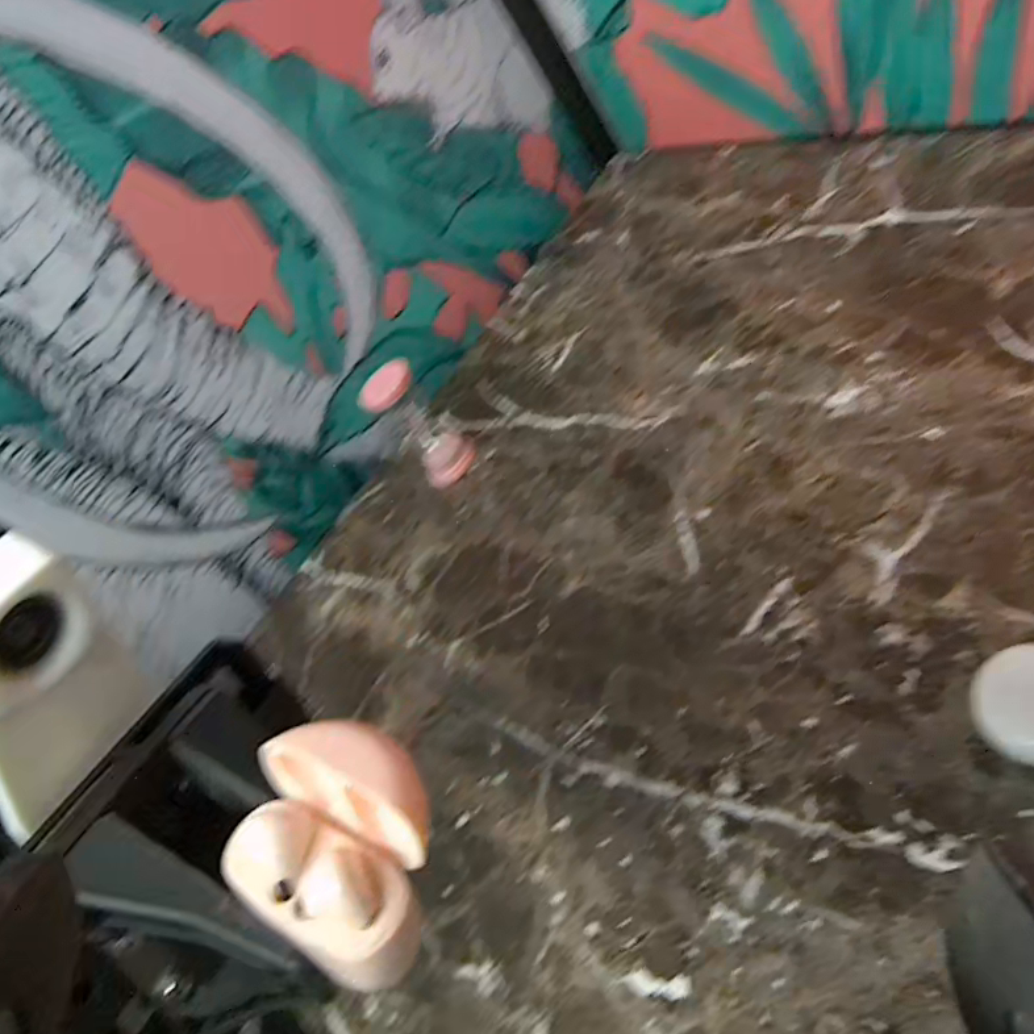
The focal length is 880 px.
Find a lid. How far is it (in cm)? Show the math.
Pixel: (336, 766)
Endpoints: (282, 734), (428, 820)
Apparent size = √((428 - 282)² + (820 - 734)²) = 169 px
Real size ≈ 4.0 cm
Distance from the camera = focal length × real size / apparent size = 880 × 4.0 / 169 = 20.8 cm
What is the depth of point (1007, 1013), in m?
0.082
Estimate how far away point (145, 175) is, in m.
0.706
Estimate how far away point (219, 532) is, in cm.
79.0
